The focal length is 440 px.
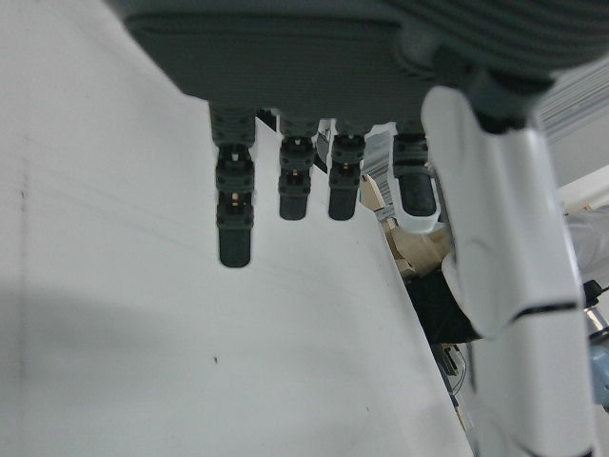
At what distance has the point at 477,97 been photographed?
0.07 metres

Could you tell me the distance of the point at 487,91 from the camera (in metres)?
0.07

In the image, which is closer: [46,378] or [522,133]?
[522,133]

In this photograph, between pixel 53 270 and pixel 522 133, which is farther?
pixel 53 270

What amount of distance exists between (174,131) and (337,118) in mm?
559

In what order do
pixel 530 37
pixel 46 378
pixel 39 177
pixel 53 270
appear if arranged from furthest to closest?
pixel 39 177
pixel 53 270
pixel 46 378
pixel 530 37

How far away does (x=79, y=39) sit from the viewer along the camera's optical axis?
527 mm

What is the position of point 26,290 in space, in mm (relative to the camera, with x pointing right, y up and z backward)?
(-210, -48, -329)

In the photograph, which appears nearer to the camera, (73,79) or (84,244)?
(84,244)

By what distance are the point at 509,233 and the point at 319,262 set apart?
795 millimetres

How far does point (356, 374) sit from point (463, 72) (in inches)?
30.10

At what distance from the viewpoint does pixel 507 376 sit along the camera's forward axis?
8.0 cm

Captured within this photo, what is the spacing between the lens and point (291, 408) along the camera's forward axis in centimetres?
56.1

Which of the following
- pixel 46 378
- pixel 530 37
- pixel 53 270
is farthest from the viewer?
pixel 53 270

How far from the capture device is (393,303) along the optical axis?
47.47 inches

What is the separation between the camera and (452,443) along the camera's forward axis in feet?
3.57

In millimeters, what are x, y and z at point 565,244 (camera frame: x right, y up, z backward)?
(46, -3, -79)

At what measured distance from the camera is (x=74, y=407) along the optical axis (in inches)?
12.64

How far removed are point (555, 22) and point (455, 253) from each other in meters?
0.05

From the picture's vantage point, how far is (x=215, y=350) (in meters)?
0.48

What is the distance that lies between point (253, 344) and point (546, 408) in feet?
1.65

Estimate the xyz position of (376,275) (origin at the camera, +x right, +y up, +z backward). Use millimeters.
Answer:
(190, -132, -1188)

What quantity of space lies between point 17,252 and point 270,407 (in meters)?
0.33
